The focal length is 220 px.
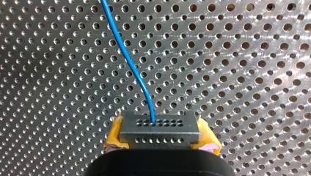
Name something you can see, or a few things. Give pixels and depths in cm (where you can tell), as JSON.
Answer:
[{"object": "connector", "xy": [160, 127], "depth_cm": 11.7}, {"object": "cable", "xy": [128, 58]}]

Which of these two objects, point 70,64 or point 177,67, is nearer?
point 177,67

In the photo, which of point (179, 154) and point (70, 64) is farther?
point (70, 64)

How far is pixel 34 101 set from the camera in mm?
345

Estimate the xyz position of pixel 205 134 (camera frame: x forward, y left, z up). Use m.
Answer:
(0.119, -0.026, -0.022)

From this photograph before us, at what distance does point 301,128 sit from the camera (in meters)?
0.27

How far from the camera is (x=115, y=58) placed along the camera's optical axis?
29.5 centimetres

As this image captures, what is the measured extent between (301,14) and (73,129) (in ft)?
1.09

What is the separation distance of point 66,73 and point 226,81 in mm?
218

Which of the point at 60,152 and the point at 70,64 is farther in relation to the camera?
the point at 60,152

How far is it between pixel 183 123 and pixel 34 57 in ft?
0.93

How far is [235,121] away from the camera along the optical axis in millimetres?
284

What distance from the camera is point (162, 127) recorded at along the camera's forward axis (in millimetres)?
117

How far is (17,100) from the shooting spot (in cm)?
35.2

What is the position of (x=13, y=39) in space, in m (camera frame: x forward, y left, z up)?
(0.314, 0.202, 0.078)

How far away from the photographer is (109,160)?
0.08 meters

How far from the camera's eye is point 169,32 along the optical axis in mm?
263

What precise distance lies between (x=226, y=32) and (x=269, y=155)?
0.557 feet
